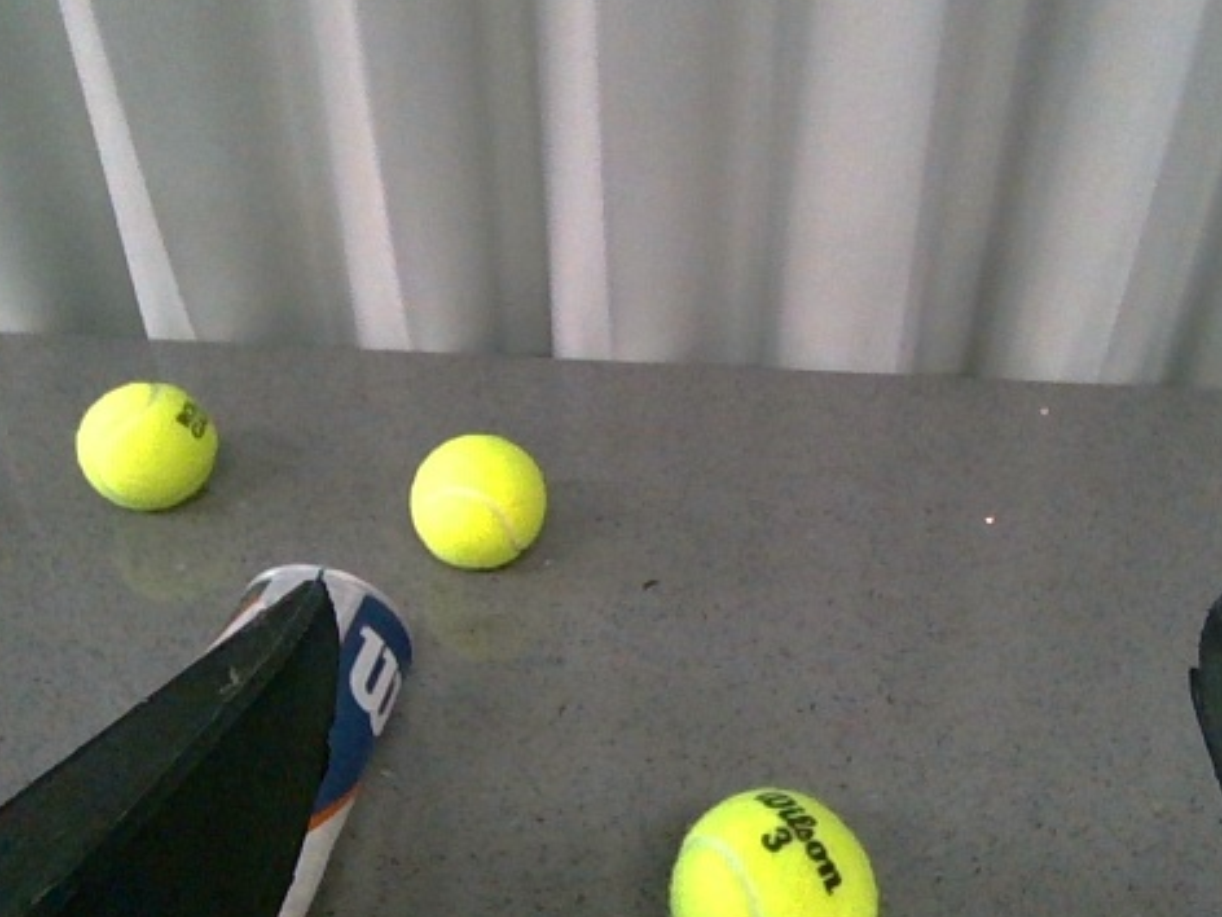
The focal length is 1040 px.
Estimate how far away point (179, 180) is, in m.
0.677
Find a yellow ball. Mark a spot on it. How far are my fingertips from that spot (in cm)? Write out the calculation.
Where the fingertips would meet: at (747, 617), depth ≈ 10.0 cm
Yellow ball: at (772, 879), depth ≈ 32.1 cm
Forward = object depth − fingertip depth = 32.1 − 10.0 = 22.1 cm
Right of the fingertips ≈ 2.5 cm
Down from the fingertips ≈ 13.2 cm
Total distance = √(forward² + right² + down²) = √(22.1² + 2.5² + 13.2²) = 25.9 cm
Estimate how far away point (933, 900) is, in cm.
37.8
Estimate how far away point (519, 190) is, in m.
0.694
